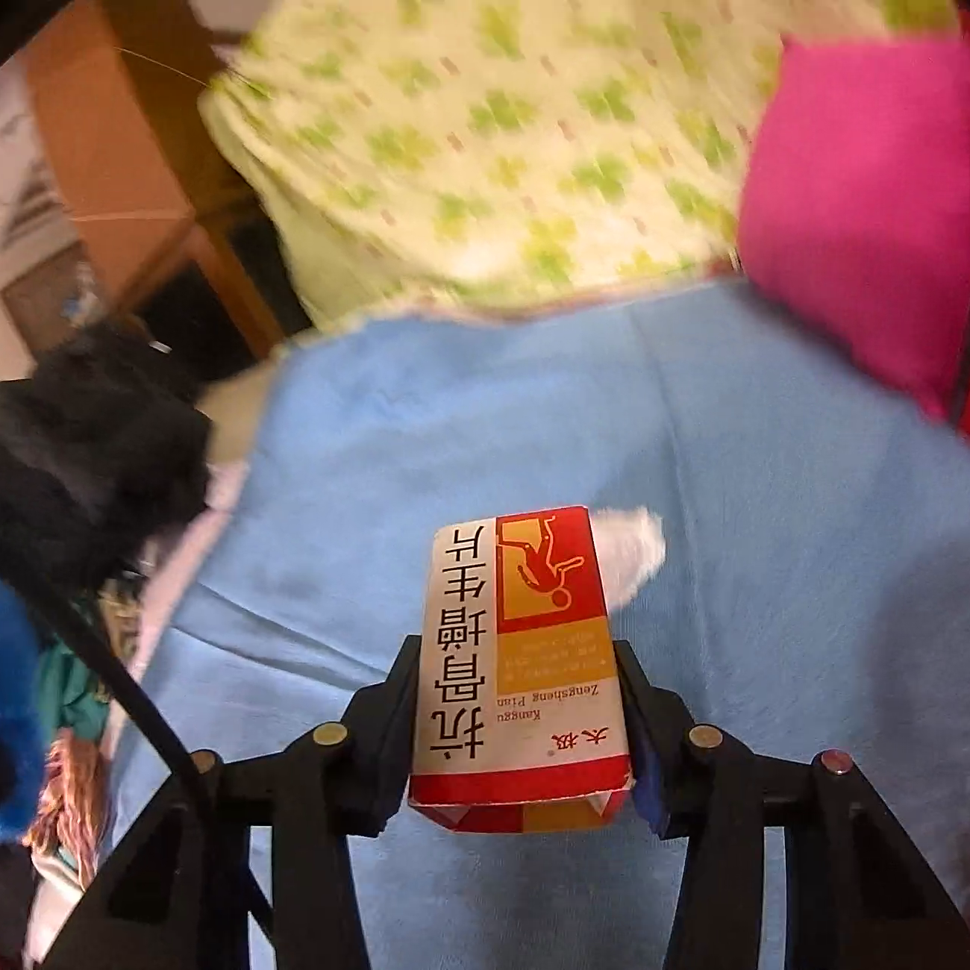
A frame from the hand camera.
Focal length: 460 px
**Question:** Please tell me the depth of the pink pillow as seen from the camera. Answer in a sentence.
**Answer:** The picture puts the pink pillow at a depth of 22.8 centimeters.

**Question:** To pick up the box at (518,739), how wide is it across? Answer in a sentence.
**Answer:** In reality, the box at (518,739) is 4.3 centimeters wide.

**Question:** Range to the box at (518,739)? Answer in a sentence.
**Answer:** From where the picture was taken, the box at (518,739) is about 8.5 centimeters away.

